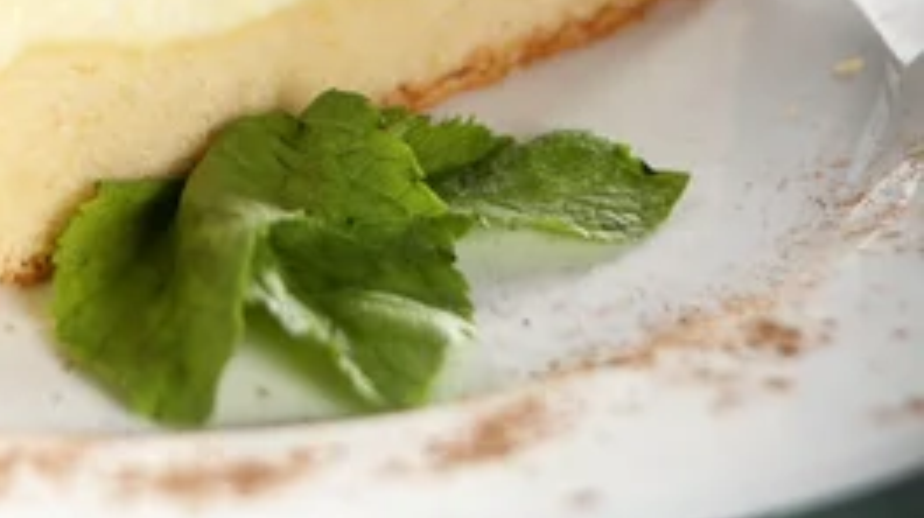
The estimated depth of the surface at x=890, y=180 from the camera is 45.1 centimetres.
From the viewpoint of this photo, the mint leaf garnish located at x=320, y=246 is 44.2 centimetres away.
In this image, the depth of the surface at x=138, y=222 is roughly 45.7 centimetres.
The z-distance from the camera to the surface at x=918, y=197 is 44.5 centimetres.
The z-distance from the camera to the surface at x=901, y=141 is 46.1 centimetres.
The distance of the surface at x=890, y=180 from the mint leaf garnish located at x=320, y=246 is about 5.2 centimetres.
